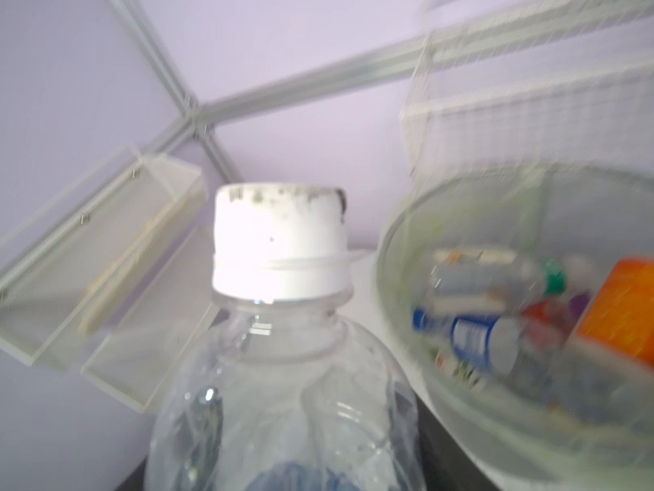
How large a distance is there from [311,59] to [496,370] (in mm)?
466

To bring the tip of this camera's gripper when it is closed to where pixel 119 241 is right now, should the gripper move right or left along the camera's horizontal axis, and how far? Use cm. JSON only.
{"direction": "left", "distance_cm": 35.9}

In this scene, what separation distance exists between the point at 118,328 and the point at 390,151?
581 millimetres

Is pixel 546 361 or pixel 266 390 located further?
pixel 546 361

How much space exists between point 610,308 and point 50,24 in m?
0.773

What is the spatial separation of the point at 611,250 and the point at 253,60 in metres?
0.550

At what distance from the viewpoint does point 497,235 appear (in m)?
0.378

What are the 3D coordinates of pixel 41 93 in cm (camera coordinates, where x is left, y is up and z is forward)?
(44.2, 22.0, 37.9)

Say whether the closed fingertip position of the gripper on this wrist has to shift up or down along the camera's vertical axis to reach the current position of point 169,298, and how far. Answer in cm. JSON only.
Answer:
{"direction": "down", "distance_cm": 5.4}

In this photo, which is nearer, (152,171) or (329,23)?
(329,23)

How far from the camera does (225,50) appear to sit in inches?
18.81

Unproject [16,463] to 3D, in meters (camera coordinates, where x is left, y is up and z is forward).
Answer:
(0.481, -0.316, 0.390)

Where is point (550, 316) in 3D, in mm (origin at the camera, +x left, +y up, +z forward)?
(-223, -67, 302)

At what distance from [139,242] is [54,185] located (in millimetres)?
183

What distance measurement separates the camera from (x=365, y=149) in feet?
1.734

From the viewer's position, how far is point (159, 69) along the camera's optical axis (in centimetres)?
52.0

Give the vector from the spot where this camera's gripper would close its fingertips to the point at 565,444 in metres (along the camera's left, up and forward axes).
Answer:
(-0.148, -0.061, 0.083)

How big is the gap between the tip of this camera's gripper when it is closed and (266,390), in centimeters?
2.8

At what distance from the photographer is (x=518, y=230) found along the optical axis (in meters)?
0.368

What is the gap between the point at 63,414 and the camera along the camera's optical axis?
0.433 metres

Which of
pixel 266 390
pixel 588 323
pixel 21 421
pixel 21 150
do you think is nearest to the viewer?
pixel 266 390

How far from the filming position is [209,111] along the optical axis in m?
0.572

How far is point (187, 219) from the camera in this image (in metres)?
0.462

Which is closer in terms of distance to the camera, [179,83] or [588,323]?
[588,323]

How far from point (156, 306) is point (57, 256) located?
0.182 meters

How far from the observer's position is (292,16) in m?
0.403

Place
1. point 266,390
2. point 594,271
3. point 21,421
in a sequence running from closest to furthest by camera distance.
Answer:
point 266,390, point 594,271, point 21,421
